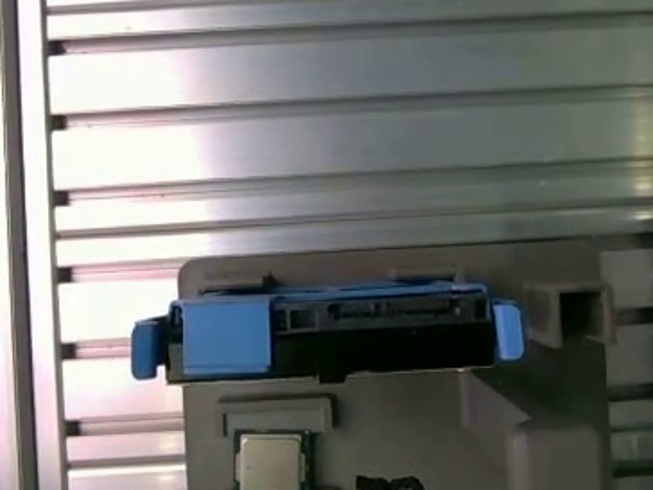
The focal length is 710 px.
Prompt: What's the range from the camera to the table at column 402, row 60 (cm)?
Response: 37.5 cm.

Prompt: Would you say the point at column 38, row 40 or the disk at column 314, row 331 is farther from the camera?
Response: The point at column 38, row 40.

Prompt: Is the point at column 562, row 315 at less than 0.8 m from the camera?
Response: Yes.

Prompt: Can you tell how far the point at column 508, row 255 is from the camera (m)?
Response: 0.366 m.

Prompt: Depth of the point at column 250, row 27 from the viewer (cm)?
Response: 37.6 cm.

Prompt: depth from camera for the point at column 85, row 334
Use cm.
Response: 37.5 cm.

